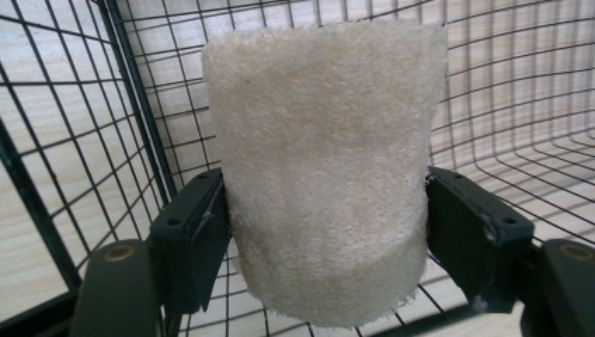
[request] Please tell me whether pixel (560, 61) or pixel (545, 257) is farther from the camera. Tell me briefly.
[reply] Pixel (560, 61), by depth.
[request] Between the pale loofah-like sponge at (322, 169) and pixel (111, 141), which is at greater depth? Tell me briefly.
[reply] Pixel (111, 141) sits farther back.
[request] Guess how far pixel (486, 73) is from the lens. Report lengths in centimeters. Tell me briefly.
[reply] It's 16.3 cm away.
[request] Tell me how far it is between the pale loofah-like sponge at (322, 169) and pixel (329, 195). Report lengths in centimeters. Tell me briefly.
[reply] I get 0.7 cm.
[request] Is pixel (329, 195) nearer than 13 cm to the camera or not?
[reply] Yep
